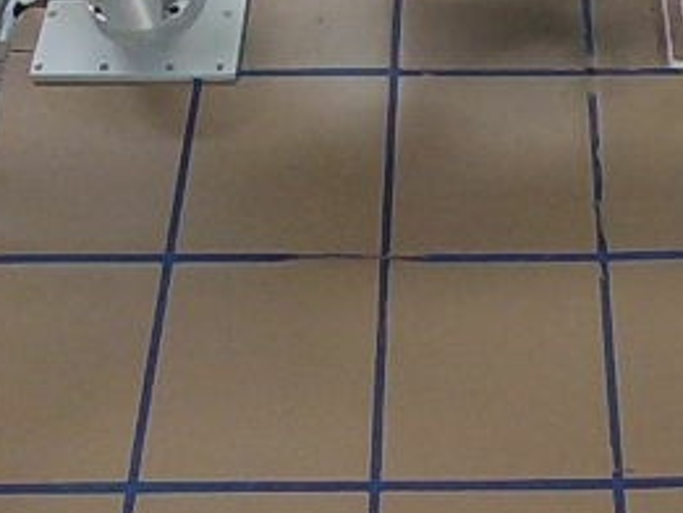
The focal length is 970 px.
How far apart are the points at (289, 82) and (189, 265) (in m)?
0.253
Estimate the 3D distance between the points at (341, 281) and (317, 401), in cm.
13.0
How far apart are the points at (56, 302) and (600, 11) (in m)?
0.717
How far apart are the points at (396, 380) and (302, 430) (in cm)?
10.5
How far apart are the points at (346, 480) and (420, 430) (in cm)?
8.5
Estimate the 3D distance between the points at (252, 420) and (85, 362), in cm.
19.1
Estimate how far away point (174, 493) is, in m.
0.943
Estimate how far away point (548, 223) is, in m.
1.083
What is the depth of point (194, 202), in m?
1.095
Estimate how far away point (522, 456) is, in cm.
95.7
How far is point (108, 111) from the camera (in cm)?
115.7
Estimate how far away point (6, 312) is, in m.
1.033
